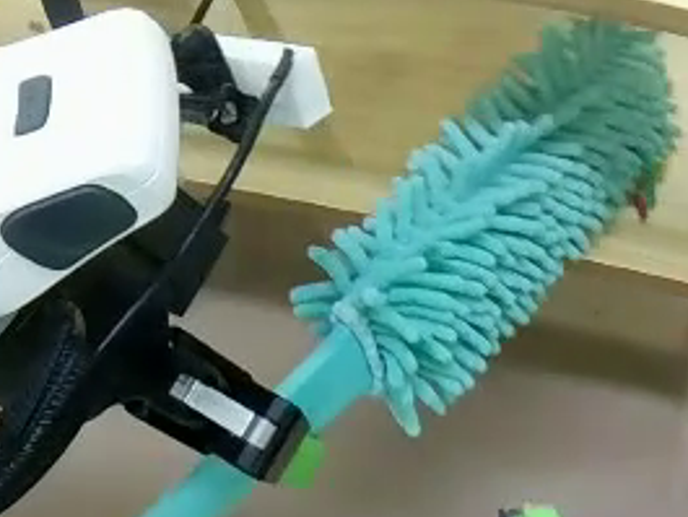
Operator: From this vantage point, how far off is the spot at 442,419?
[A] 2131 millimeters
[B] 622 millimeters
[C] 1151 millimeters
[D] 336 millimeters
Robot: B
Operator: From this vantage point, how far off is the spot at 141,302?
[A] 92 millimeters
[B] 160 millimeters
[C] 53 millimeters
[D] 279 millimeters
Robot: D
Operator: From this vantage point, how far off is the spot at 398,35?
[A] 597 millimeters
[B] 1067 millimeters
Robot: A
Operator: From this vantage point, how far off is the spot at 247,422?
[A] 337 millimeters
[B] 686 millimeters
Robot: A
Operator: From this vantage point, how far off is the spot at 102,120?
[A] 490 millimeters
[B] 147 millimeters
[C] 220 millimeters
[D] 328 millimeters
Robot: C
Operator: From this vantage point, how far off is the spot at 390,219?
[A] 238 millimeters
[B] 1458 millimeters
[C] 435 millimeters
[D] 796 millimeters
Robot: C
